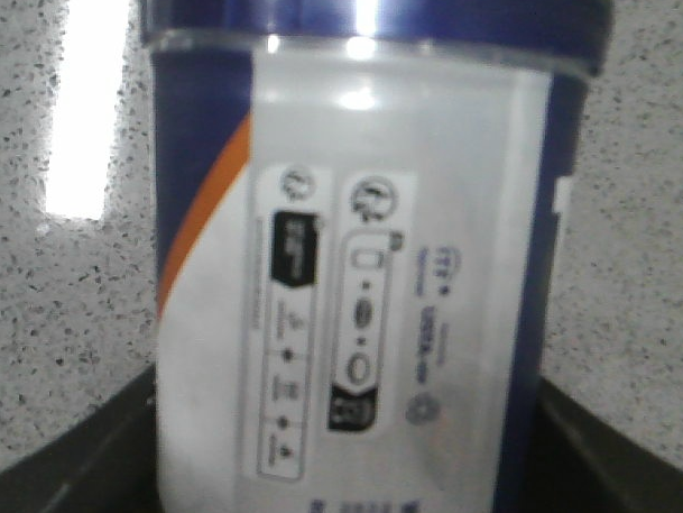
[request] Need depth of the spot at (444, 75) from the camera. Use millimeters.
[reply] The depth is 65 millimeters.
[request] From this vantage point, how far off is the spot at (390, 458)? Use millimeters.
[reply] Depth: 73 millimeters.
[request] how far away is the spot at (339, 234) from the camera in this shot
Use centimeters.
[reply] Looks like 6.8 centimeters.
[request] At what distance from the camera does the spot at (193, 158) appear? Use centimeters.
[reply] Looks like 6.8 centimeters.
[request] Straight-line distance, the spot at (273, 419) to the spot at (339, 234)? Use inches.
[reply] That's roughly 1.0 inches.
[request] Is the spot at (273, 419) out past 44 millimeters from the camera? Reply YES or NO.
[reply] YES
